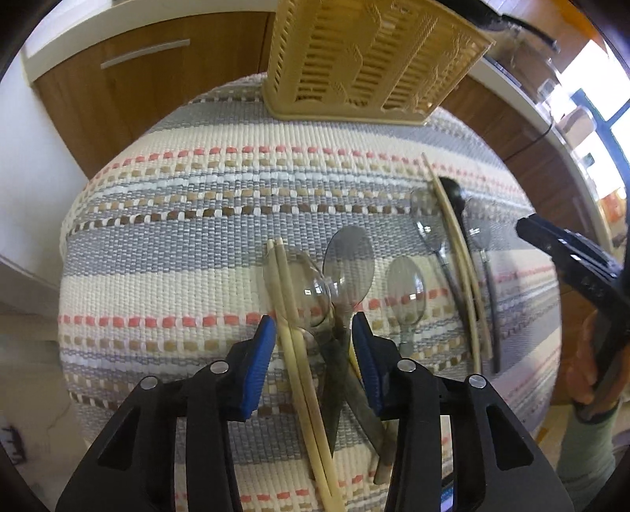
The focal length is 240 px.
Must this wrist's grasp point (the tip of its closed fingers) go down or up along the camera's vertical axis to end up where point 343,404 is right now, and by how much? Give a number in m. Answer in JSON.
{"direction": "down", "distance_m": 0.054}

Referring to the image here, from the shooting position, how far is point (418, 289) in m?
0.17

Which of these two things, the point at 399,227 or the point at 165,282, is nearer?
the point at 165,282

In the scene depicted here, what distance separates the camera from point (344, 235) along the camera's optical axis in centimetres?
16.4

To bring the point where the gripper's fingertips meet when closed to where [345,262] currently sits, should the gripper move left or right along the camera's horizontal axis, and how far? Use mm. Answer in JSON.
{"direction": "right", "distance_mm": 20}

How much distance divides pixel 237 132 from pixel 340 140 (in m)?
0.09

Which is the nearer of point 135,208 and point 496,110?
point 135,208

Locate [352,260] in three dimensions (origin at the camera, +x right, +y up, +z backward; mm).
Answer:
(25, 1, -159)

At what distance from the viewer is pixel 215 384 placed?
0.07m

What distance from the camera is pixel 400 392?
0.07 metres

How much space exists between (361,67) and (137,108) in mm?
371

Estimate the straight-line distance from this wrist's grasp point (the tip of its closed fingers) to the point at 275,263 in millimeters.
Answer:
44

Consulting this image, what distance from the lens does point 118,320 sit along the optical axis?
0.369 ft

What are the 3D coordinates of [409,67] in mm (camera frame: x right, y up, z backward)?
(80, 163, -144)

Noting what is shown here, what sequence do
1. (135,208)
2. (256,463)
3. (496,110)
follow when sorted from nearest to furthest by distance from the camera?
(256,463), (135,208), (496,110)

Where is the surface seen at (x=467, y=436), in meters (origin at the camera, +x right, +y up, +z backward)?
(0.047, -0.054, -0.048)

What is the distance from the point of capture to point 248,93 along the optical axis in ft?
0.62

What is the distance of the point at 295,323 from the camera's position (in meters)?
0.14

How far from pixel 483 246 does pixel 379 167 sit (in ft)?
0.43

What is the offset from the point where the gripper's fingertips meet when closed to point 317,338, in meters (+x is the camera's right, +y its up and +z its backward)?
(0.002, -0.011, -0.009)

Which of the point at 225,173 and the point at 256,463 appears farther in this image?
the point at 225,173

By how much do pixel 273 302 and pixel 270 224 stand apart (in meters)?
0.05

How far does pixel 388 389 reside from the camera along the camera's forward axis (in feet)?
0.23

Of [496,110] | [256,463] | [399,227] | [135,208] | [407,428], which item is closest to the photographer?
[407,428]

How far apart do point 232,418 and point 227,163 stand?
0.16m

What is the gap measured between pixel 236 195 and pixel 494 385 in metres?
0.28

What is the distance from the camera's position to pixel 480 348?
16.5cm
